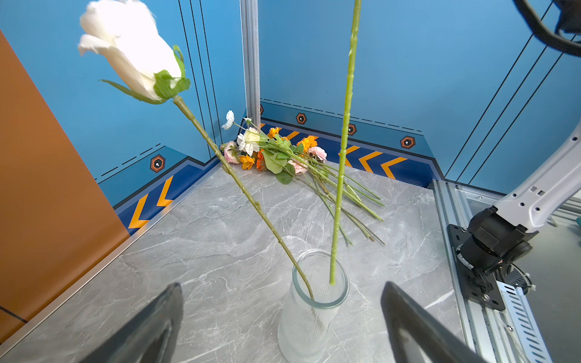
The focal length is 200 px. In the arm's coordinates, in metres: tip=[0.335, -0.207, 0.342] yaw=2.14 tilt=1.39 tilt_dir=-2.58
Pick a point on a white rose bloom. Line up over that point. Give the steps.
White rose bloom: pixel (126, 44)
Spot straight below the gripper: below the image
Error right in the image ≈ -0.092 m
Error up in the image ≈ 0.094 m
Image right, in the arm's axes = (cos(yaw), sin(yaw)) = (cos(2.14), sin(2.14)) = (-0.539, 0.842)
Image up, in the arm's axes = (-sin(yaw), cos(yaw)) = (-0.842, -0.539)
Move = error right × image right + error up × image up = -0.092 × (-0.539, 0.842) + 0.094 × (-0.842, -0.539) = (-0.030, -0.128) m
New position = tip + move = (0.335, -0.207) + (-0.030, -0.128) = (0.305, -0.335) m
Distance to move = √((-0.030)² + (-0.128)²) = 0.131 m
Lined up before moving (within 0.02 m)? 0.131 ≥ 0.02, so no
